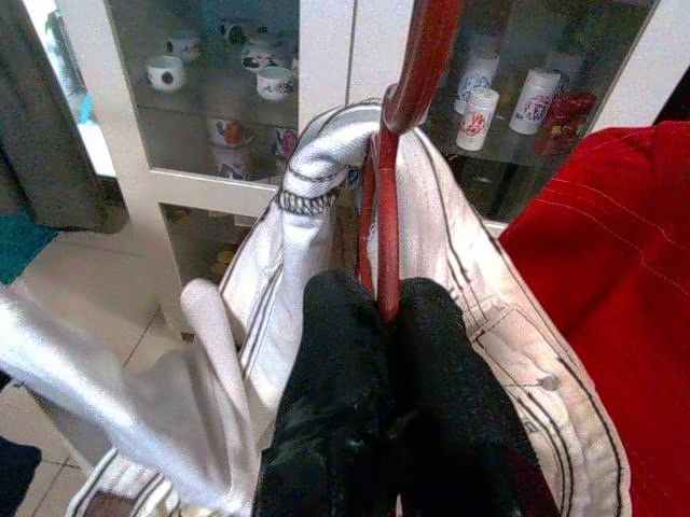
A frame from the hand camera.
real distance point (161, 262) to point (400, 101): 35.8 in.
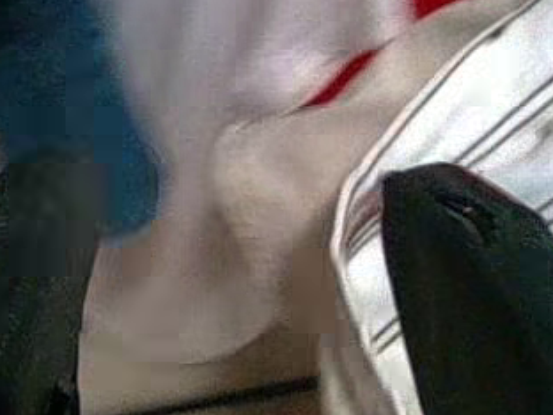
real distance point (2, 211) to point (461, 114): 9.2 in.
